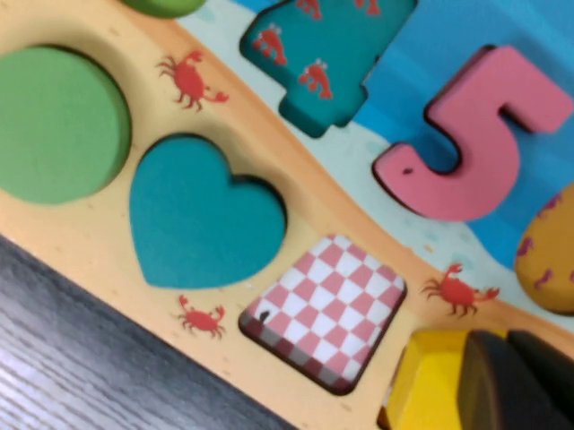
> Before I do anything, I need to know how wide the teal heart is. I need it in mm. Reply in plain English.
The width of the teal heart is 35 mm.
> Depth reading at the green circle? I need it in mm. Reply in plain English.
By my estimate, the green circle is 116 mm from the camera.
